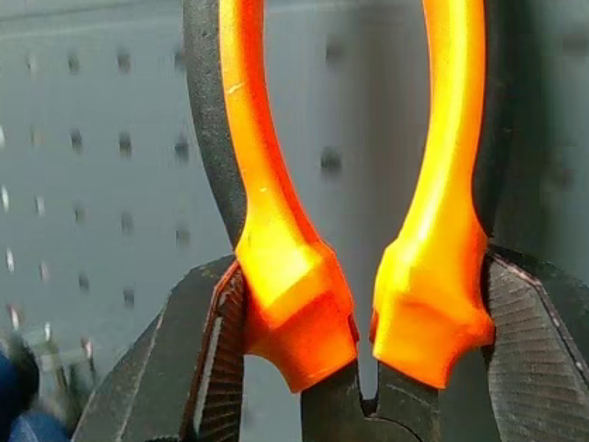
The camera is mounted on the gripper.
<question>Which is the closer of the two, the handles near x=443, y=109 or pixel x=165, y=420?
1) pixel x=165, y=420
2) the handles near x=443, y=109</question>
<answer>1)</answer>
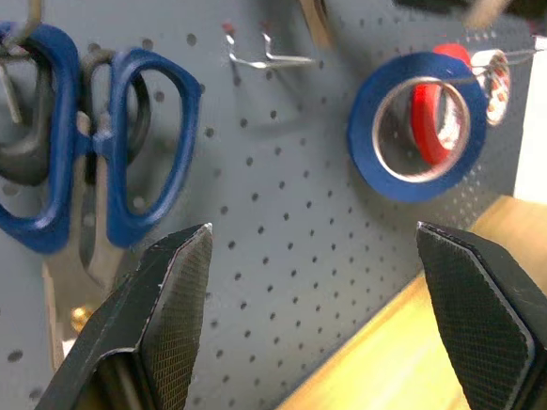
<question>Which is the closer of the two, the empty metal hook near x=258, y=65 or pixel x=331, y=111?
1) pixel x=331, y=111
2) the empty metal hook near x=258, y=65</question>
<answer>2)</answer>
